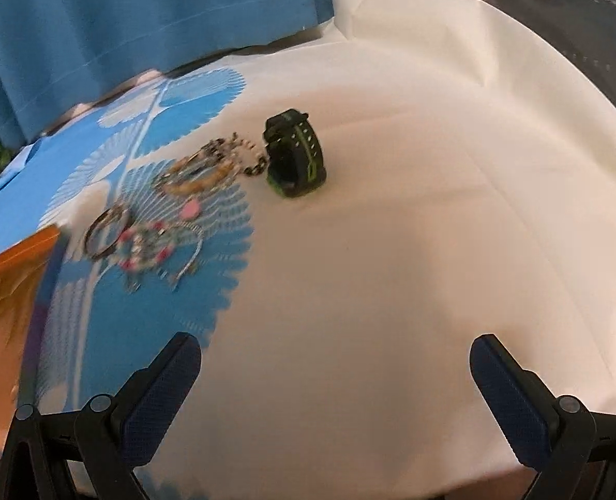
distance from camera to the spot at (521,194) in centimeters? Reply in plain English. -> Roughly 20.7 cm.
distance from camera to the spot at (291,399) in centimeters? Reply in plain English. -> Roughly 15.5 cm.
distance from camera to the spot at (482,142) in centimeters? Reply in plain English. -> Roughly 25.3 cm.
distance from camera to the spot at (452,152) in centimeters? Reply in plain English. -> Roughly 25.1 cm.
